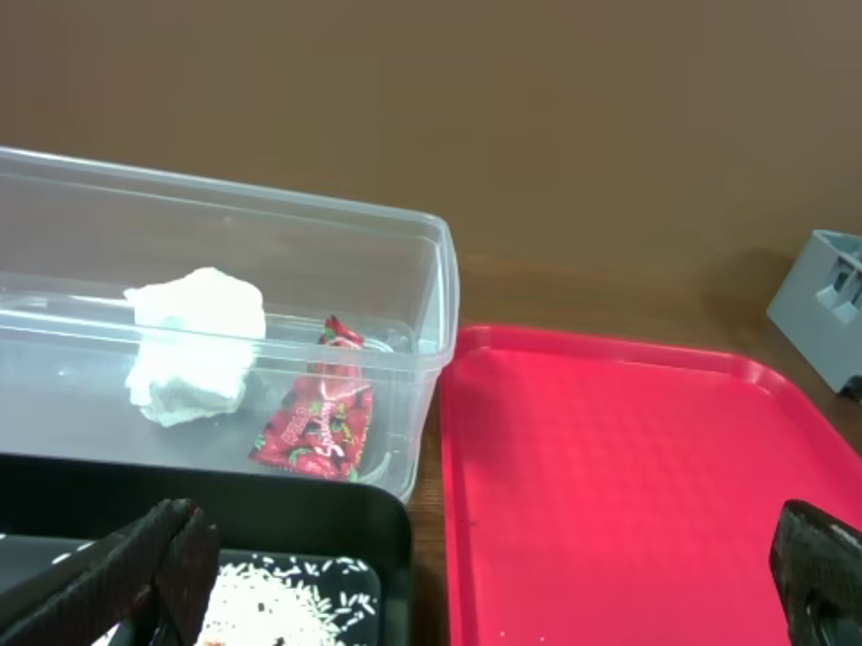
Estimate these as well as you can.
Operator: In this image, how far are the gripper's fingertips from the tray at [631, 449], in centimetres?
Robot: 31.5
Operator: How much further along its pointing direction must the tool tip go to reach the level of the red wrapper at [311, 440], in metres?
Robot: 0.189
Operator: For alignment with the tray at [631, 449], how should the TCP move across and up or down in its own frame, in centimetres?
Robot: 9.1 to the right, then 17.6 down
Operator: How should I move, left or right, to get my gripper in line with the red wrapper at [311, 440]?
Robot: left
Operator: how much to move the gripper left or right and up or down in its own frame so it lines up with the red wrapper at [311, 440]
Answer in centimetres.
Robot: 10.1 to the left, then 12.6 down
